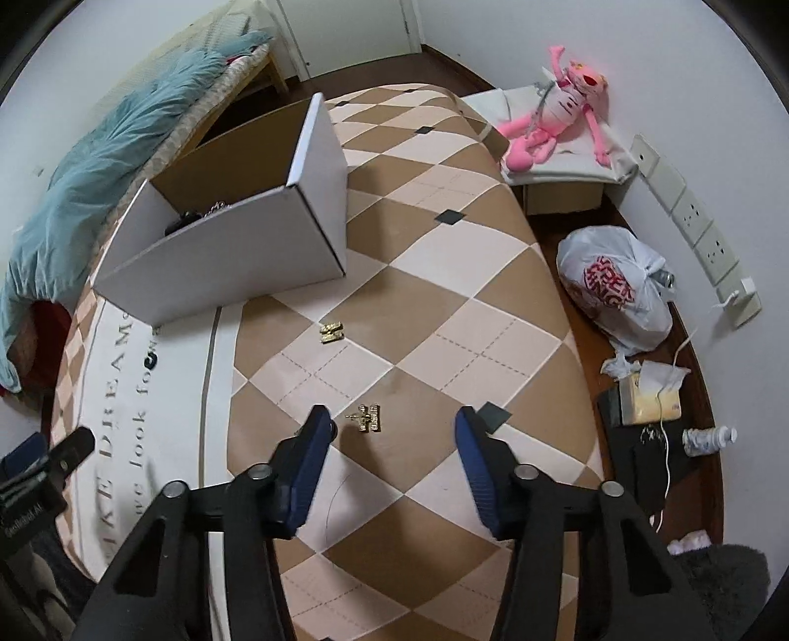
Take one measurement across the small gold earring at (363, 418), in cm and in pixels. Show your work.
Actual span: about 1.5 cm
Edges: (348, 419), (380, 418)
Span in the image = sqrt((380 - 348)^2 + (419 - 418)^2) = 32 px
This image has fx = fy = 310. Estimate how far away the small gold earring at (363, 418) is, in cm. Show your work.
Distance = focal length * actual span / span in the image = 310 * 1.5 / 32 = 14.5 cm
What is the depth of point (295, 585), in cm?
10.7
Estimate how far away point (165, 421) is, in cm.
15.8
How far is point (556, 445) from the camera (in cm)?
11.4
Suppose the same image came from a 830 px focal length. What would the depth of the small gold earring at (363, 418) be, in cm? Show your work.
Distance = focal length * actual span / span in the image = 830 * 1.5 / 32 = 38.9 cm
